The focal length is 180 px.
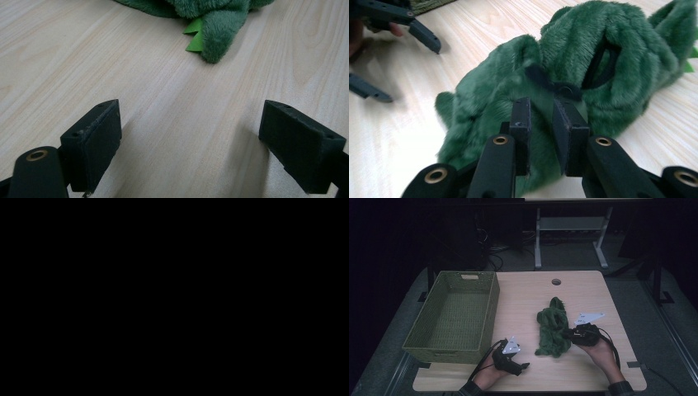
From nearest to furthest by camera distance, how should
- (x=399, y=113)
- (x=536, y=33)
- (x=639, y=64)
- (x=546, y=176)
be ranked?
(x=546, y=176)
(x=639, y=64)
(x=399, y=113)
(x=536, y=33)

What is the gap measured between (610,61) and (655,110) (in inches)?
3.11

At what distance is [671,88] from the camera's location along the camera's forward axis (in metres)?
0.188

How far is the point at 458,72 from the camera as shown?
8.53 inches

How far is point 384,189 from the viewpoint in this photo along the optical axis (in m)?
0.151

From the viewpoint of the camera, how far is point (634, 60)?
0.132 m

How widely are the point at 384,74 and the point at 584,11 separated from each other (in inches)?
9.50

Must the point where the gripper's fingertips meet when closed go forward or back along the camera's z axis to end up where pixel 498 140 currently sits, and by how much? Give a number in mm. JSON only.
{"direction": "back", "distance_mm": 41}

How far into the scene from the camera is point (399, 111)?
19.2 centimetres

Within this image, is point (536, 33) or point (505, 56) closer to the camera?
point (505, 56)

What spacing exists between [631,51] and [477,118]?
12.2 centimetres

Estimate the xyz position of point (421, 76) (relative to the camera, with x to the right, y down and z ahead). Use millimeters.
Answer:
(-125, -27, 217)

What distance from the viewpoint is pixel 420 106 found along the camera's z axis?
0.635 ft

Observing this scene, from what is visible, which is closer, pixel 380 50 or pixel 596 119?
pixel 596 119

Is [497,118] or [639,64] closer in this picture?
[497,118]

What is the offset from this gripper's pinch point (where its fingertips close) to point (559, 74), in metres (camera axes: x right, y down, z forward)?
(0.022, -0.026, 0.035)

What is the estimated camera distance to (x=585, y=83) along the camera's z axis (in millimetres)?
155

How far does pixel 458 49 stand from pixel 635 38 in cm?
20.1

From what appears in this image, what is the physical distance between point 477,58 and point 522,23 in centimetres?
8.8

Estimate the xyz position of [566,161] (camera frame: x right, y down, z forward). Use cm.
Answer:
(1.8, 2.6, 7.6)

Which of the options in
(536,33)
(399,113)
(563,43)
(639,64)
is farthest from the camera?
(536,33)

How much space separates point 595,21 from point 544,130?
3.87 inches

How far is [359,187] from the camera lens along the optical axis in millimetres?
153

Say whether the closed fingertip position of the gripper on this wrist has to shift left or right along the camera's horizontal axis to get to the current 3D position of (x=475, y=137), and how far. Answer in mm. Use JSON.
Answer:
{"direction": "left", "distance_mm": 40}

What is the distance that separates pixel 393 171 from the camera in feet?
0.521

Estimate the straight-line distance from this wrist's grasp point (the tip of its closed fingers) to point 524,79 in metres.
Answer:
0.022

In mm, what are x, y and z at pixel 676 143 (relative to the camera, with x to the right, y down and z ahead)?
(136, 40, 158)
